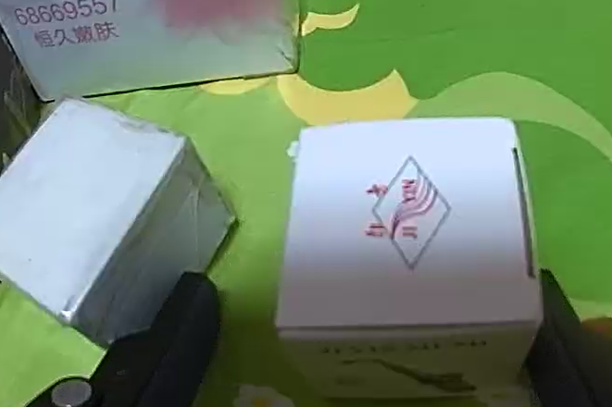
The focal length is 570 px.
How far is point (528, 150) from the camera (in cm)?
14.6
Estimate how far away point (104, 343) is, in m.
0.095
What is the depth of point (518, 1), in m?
0.179
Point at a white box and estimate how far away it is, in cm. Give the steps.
Pixel: (406, 272)
Endpoints: (283, 266), (532, 250)
Size in the image = sqrt((532 - 283)^2 + (266 - 250)^2) = 250 px
Actual size: about 4.1 cm
Depth = focal length * actual size / size in the image = 570 * 4.1 / 250 = 9.3 cm
